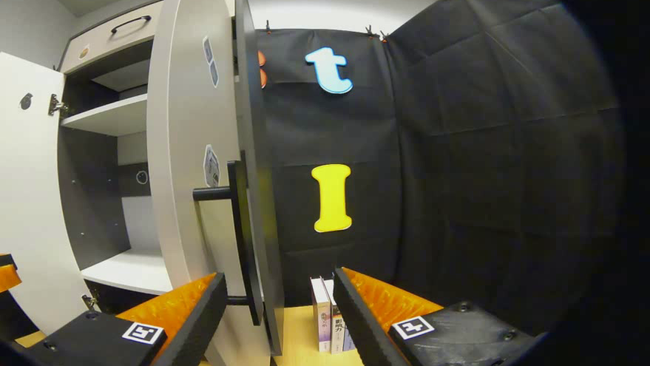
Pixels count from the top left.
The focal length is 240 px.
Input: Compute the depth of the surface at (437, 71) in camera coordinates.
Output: around 32.2 in
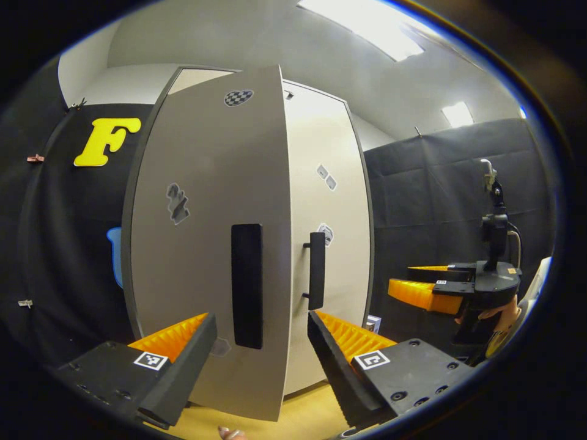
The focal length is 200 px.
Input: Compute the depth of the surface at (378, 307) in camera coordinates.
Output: around 39.7 in
